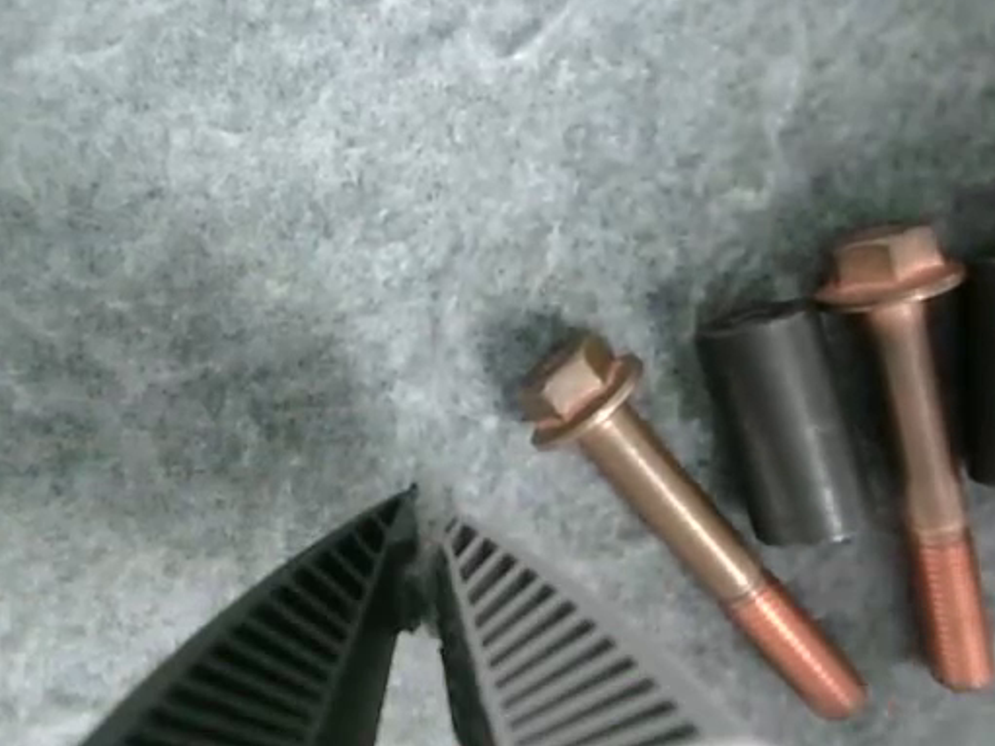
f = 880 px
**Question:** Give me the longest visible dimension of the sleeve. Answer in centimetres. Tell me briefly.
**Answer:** It's about 3.6 cm long.

